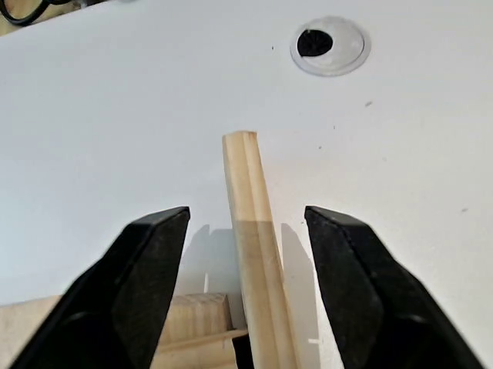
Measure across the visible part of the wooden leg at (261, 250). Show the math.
Physical span ~ 1.8 cm
Edges: (237, 255), (277, 248)
Span in the image = sqrt((277 - 237)**2 + (255 - 248)**2) = 41 px
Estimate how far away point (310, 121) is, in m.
0.162
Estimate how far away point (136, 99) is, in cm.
18.8
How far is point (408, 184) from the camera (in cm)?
14.1
